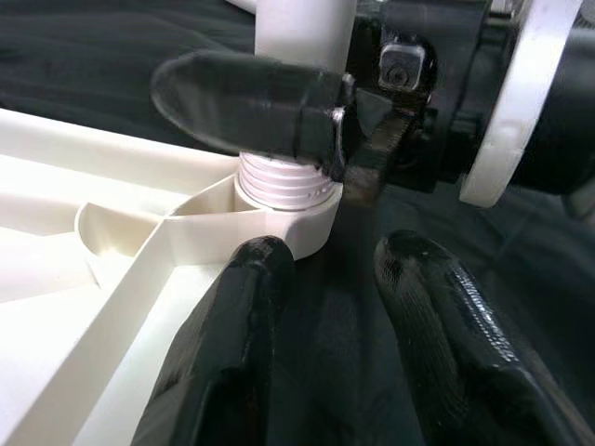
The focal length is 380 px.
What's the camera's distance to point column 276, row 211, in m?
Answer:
0.156 m.
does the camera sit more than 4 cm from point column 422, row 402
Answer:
Yes.
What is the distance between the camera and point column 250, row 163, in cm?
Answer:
15.0 cm.
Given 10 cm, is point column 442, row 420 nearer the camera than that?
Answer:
Yes.
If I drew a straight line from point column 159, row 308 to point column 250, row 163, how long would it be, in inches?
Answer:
2.7 in.
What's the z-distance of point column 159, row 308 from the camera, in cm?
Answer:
15.1 cm.
